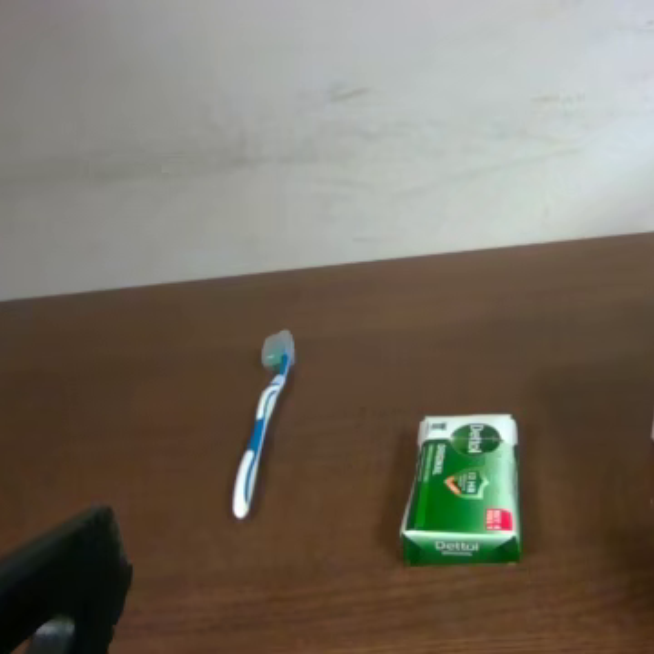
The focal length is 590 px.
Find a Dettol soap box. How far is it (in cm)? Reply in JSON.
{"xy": [460, 524], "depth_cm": 27.9}
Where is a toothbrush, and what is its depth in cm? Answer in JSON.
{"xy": [278, 355], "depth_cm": 45.9}
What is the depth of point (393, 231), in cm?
61.9
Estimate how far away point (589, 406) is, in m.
0.387
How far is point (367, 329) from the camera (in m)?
0.506
